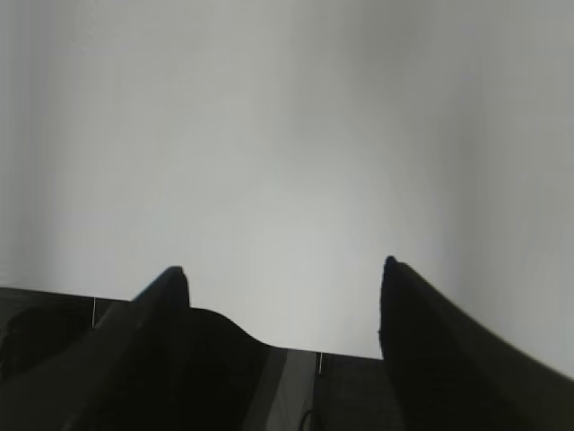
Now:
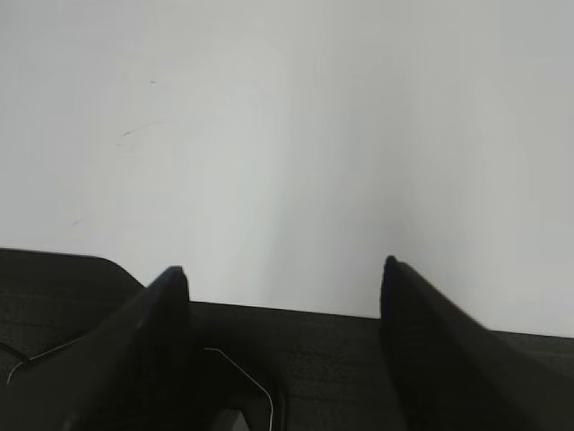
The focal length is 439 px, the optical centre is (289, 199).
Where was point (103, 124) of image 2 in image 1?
[201, 189]
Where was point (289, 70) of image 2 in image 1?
[382, 130]
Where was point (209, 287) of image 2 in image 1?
[310, 341]
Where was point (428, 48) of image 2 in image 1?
[535, 103]
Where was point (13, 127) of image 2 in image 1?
[118, 191]
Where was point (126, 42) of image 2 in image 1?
[214, 100]
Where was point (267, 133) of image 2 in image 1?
[360, 198]
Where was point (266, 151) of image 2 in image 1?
[359, 216]
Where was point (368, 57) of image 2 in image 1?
[468, 114]
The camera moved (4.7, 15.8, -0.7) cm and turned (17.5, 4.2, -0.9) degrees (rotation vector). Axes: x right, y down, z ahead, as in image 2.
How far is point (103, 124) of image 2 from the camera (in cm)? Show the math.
In image 1: (201, 189)
Lens distortion: small
Corrected for the turn = (201, 189) rotated by (-17.5, -4.2, 0.9) degrees = (161, 326)
Parallax in y = 326 - 124 = 202 px
Pixels from centre = 326 - 199 = 127 px
Depth = (focal length × move down - pixels from centre × move ahead) / parallax = (439 × 15.8 - 127 × (-0.7)) / 202 = (6936.2 - (-88.9)) / 202 = 7025.1 / 202 = 34.8 cm
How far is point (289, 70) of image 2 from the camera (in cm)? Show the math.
In image 1: (382, 130)
Lens distortion: small
Corrected for the turn = (382, 130) rotated by (-17.5, -4.2, 0.9) degrees = (349, 266)
Parallax in y = 266 - 70 = 196 px
Pixels from centre = 266 - 199 = 67 px
Depth = (focal length × move down - pixels from centre × move ahead) / parallax = (439 × 15.8 - 67 × (-0.7)) / 196 = (6936.2 - (-46.9)) / 196 = 6983.1 / 196 = 35.6 cm
